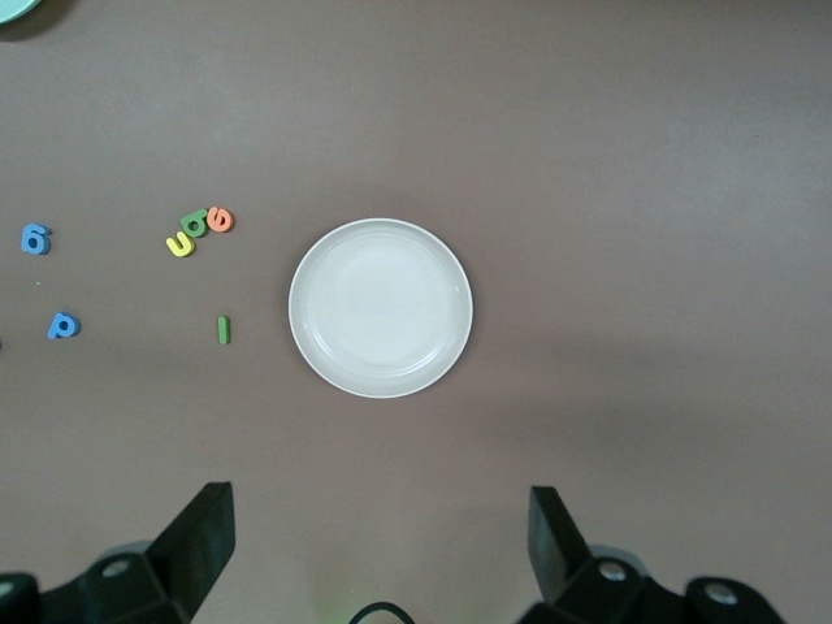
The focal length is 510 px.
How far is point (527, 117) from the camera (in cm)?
52.8
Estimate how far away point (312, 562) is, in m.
0.640
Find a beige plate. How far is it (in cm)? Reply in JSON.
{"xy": [378, 306], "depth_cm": 56.5}
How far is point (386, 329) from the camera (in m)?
0.571
